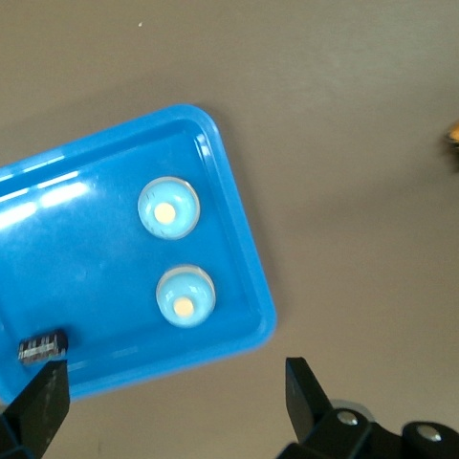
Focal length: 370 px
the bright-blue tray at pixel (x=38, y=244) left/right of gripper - left
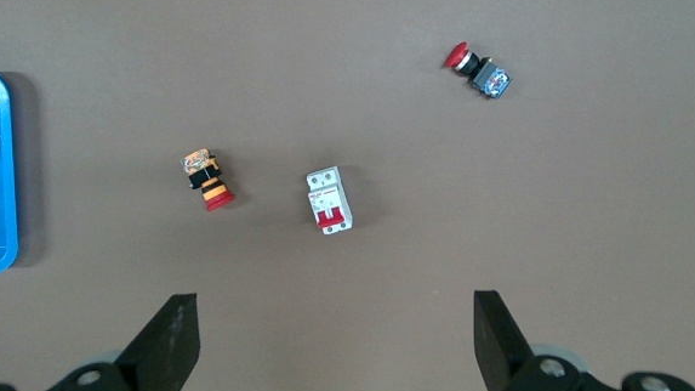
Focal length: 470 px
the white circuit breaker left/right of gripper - left
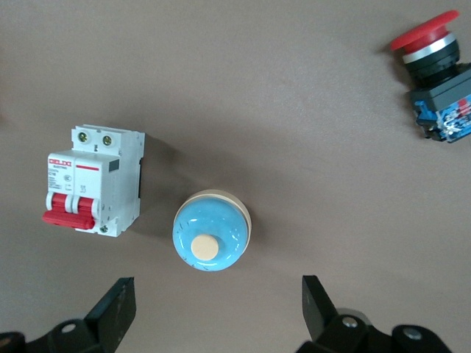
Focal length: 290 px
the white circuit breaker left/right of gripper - left
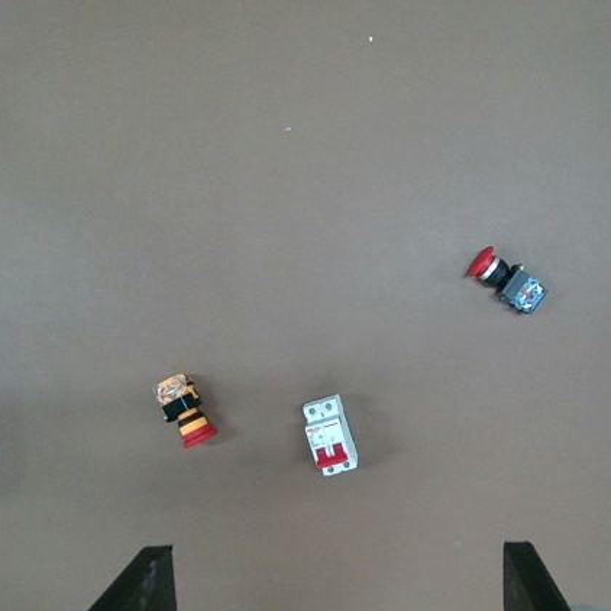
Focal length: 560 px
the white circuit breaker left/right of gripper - left
